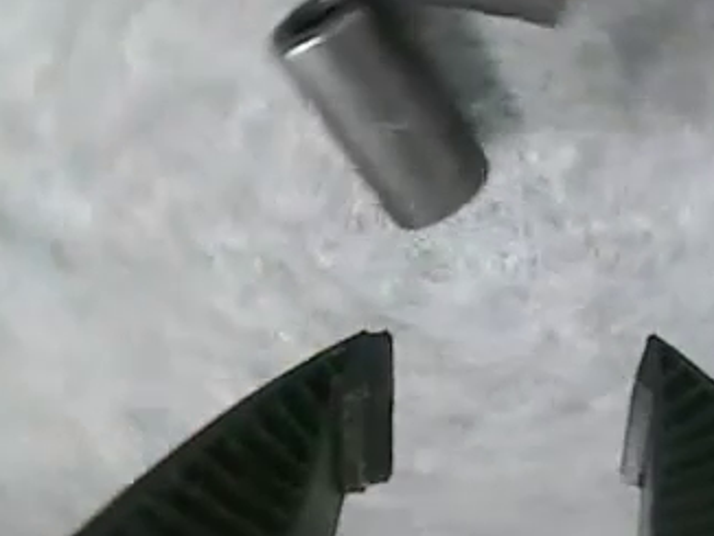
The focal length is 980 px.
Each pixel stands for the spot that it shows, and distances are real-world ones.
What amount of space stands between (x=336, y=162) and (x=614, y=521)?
0.105 metres

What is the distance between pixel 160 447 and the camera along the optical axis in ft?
0.703

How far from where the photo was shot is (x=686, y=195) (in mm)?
157

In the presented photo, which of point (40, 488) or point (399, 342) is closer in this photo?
point (399, 342)

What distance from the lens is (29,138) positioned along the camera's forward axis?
6.61 inches

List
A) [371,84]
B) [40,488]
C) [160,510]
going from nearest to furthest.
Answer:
[160,510]
[371,84]
[40,488]

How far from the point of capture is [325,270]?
0.583 feet

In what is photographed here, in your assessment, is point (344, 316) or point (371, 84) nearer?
point (371, 84)

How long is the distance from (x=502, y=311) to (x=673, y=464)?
0.255ft

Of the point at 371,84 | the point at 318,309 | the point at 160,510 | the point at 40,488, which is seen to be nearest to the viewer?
the point at 160,510

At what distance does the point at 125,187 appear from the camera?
0.172 meters

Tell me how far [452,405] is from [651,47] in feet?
0.277

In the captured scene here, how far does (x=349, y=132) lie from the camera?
0.466ft

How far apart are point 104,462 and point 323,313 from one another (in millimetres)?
67

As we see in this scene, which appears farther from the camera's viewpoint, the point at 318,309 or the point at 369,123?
the point at 318,309

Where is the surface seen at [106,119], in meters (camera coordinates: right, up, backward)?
(-0.040, 0.024, -0.163)

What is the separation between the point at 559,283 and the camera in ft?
0.565

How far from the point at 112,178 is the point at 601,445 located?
0.349 feet

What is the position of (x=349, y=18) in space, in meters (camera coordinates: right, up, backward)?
(-0.001, 0.033, -0.129)

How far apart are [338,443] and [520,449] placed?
0.092m

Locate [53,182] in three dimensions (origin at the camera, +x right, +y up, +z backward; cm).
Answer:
(-5.1, 1.5, -17.3)

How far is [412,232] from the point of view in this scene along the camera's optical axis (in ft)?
0.557

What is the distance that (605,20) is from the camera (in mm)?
140
